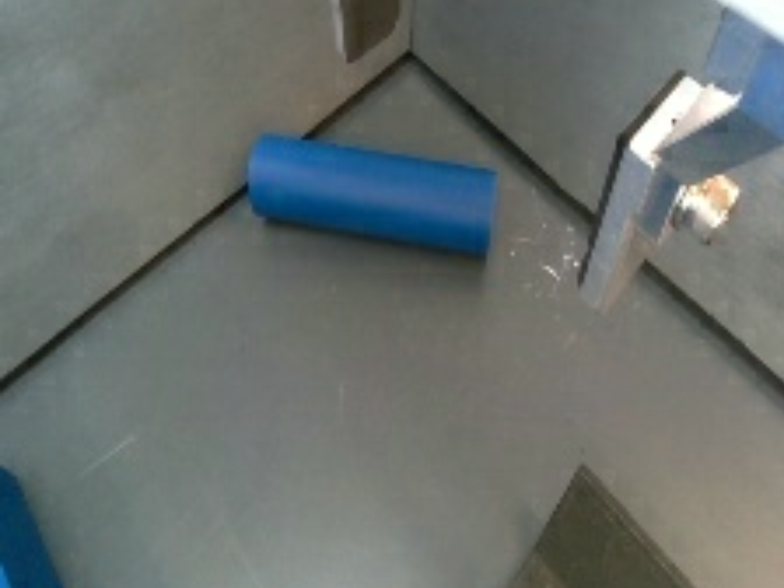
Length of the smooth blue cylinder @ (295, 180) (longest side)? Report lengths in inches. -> Maybe 5.8 in.
